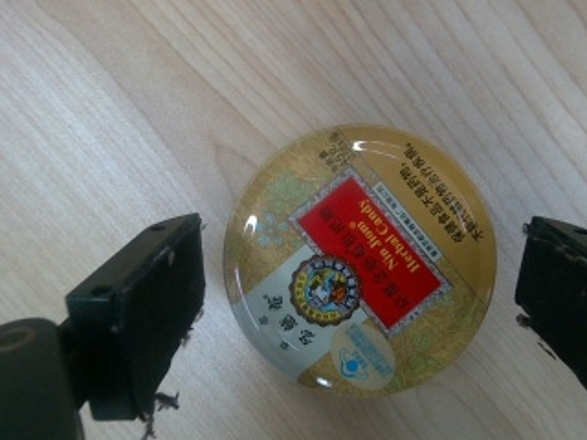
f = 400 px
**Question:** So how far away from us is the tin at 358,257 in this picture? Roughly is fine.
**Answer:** 0.10 meters

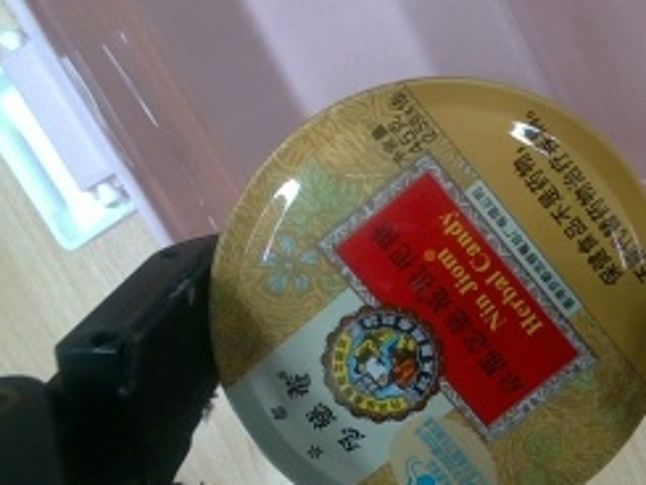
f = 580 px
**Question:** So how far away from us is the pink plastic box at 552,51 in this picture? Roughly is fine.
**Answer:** 0.23 meters

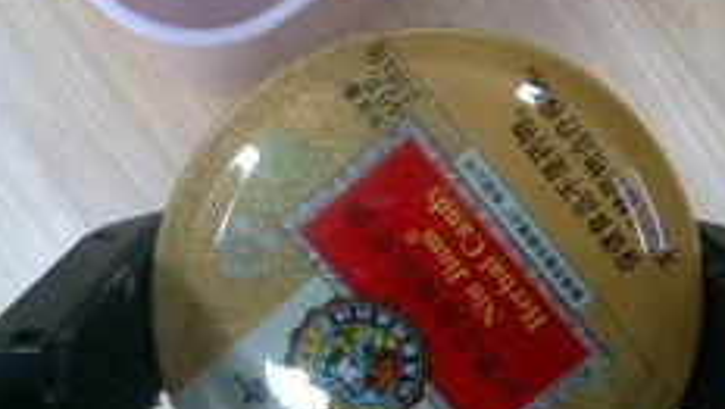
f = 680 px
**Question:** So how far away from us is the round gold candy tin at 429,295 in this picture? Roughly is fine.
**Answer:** 0.08 meters

